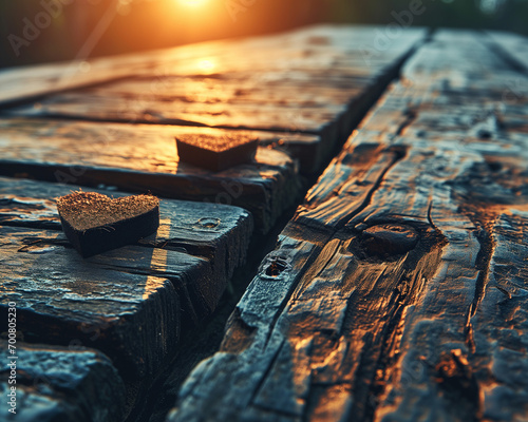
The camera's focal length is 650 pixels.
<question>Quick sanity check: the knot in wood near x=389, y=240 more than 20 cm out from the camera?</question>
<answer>yes</answer>
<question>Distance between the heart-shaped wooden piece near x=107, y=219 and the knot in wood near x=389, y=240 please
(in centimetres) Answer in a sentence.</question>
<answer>A straight line from the heart-shaped wooden piece near x=107, y=219 to the knot in wood near x=389, y=240 would be 12.2 cm long.</answer>
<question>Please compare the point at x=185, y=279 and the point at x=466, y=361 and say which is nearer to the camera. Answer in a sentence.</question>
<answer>Comparing the point at x=185, y=279 and the point at x=466, y=361, the smaller distance from the camera belongs to the point at x=466, y=361.</answer>
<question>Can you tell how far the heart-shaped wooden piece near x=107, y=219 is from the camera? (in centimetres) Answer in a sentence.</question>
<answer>The heart-shaped wooden piece near x=107, y=219 is at a depth of 26.7 cm.</answer>
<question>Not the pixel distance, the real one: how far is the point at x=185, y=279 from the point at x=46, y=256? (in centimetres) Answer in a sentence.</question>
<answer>The point at x=46, y=256 lies at a distance from the point at x=185, y=279 of about 6.1 cm.</answer>
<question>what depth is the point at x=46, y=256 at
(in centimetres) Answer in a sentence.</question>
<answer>In this image, the depth of the point at x=46, y=256 is roughly 26.8 cm.</answer>
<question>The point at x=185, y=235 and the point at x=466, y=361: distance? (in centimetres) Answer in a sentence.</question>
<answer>The point at x=185, y=235 and the point at x=466, y=361 sit about 12.7 cm from each other.</answer>
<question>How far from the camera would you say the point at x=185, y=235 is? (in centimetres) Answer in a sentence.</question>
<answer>The depth at the point at x=185, y=235 is 28.3 cm.</answer>
